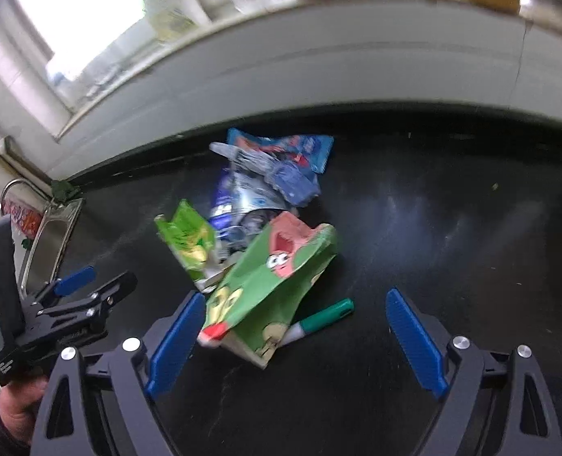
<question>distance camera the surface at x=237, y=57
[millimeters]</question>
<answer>Approximately 234 mm.</answer>
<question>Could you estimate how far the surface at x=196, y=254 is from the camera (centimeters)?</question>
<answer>Approximately 23.6 cm.</answer>
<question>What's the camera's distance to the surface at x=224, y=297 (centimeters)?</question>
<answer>Approximately 18.7 cm.</answer>
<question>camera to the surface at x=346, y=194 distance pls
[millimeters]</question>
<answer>Approximately 256 mm.</answer>
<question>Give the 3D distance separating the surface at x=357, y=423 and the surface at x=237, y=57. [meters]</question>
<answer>Approximately 0.384 m.</answer>
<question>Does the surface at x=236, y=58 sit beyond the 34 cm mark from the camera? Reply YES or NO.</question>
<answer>NO.</answer>
